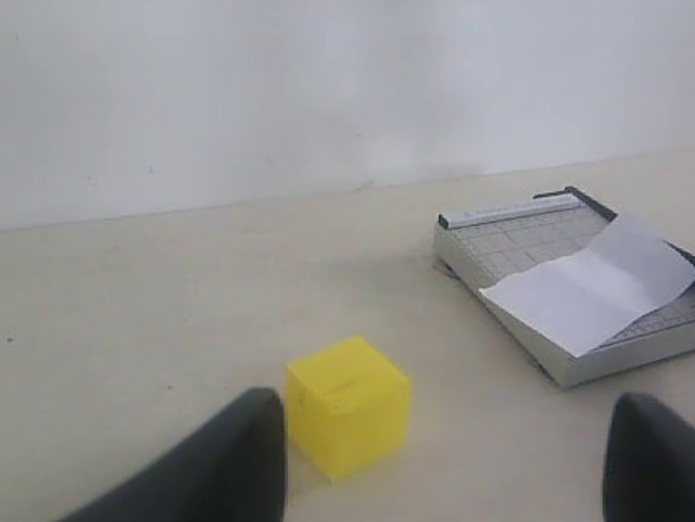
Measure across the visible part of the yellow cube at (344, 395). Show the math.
True size: about 8.5 cm
Endpoints: (324, 348), (373, 462)
Size in the image = sqrt((373 - 324)^2 + (462 - 348)^2) = 124 px
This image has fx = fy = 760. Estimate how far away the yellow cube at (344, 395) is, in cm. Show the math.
Distance = focal length * true size / size in the image = 760 * 8.5 / 124 = 52.1 cm
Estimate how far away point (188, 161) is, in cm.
75.4
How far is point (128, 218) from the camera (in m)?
0.754
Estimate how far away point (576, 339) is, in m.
0.615
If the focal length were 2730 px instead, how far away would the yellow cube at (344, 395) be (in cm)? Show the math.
Distance = focal length * true size / size in the image = 2730 * 8.5 / 124 = 187.1 cm
